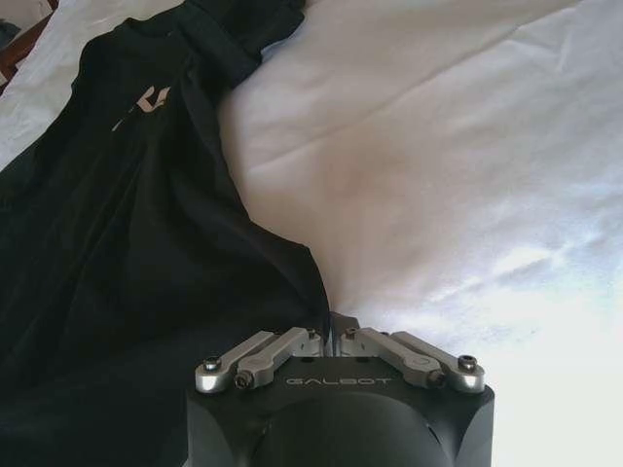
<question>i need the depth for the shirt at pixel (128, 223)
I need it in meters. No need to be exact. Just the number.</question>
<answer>0.33</answer>
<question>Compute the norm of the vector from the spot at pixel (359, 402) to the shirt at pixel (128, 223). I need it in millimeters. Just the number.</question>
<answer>291</answer>
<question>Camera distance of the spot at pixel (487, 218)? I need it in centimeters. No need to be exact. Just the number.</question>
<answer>20</answer>
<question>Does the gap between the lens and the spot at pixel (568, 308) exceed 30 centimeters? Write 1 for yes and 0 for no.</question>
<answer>0</answer>
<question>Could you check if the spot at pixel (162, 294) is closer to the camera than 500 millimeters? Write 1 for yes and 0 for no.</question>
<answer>1</answer>
